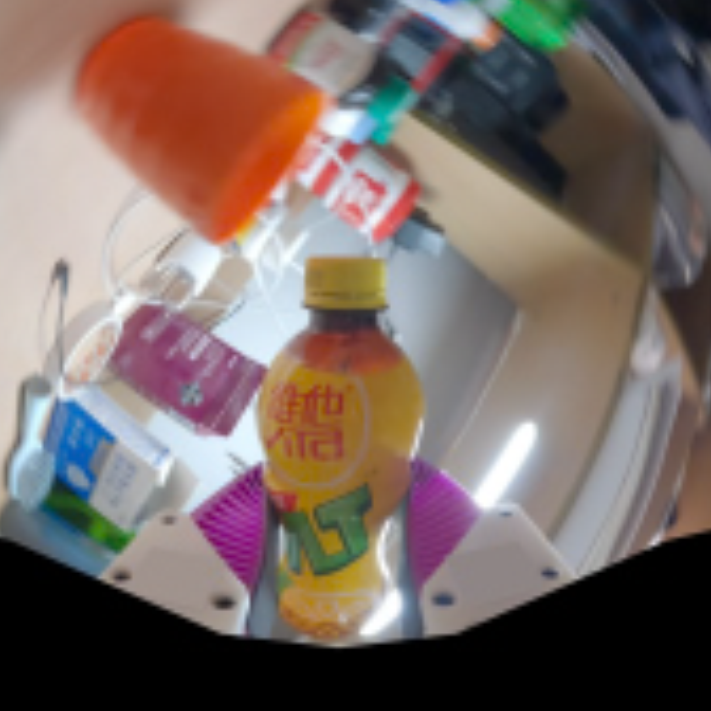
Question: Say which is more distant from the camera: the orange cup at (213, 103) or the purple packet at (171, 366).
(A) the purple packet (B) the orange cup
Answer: (A)

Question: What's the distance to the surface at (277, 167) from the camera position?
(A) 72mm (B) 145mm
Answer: (B)

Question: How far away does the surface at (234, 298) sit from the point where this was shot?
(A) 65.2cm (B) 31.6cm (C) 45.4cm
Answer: (C)

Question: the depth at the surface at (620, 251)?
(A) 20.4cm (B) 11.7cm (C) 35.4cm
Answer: (C)

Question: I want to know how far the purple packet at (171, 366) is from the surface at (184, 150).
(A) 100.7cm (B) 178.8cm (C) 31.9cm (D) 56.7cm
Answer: (C)

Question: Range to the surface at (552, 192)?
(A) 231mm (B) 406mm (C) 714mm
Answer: (C)

